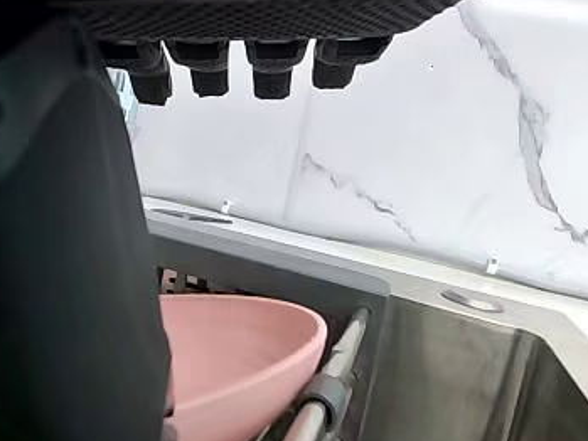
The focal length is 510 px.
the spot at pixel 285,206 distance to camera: 40.2 centimetres
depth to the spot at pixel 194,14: 6.2 centimetres
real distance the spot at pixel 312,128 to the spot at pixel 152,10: 33.8 centimetres
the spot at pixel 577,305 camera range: 34.0 centimetres
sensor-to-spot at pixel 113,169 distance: 5.9 centimetres
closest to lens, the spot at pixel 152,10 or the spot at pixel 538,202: the spot at pixel 152,10
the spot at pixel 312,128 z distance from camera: 39.3 centimetres
